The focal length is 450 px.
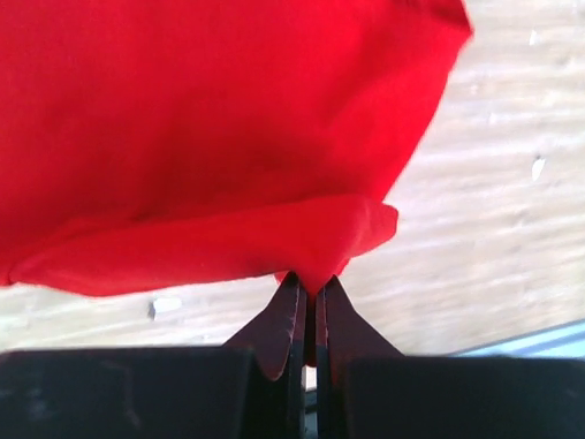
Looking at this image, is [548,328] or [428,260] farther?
[548,328]

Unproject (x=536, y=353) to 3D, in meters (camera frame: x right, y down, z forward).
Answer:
(0.216, 0.119, 0.383)

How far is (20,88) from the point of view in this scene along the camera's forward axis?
0.680ft

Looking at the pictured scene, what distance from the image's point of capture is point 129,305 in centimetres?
27.9

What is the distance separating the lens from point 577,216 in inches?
13.60

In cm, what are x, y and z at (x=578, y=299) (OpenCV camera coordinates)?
(25.4, 7.0, 38.1)

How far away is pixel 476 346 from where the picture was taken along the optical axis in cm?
36.8

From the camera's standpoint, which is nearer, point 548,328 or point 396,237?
point 396,237

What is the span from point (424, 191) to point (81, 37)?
0.216 meters

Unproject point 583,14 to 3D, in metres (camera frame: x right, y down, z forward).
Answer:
(0.191, -0.135, 0.285)

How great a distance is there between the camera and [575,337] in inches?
15.58

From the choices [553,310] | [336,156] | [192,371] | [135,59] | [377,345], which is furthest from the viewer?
[553,310]

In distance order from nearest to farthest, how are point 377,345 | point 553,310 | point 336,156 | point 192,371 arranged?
1. point 192,371
2. point 377,345
3. point 336,156
4. point 553,310

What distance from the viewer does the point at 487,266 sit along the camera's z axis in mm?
340

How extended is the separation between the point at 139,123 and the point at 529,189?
270 mm

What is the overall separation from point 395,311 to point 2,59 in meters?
0.277

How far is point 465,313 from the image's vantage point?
1.152 ft

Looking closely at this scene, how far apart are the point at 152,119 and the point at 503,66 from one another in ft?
0.718

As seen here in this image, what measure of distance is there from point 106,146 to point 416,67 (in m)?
0.170

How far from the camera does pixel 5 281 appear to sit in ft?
0.801

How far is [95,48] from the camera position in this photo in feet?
0.692

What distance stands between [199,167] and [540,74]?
23.2cm

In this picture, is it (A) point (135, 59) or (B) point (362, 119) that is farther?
(B) point (362, 119)
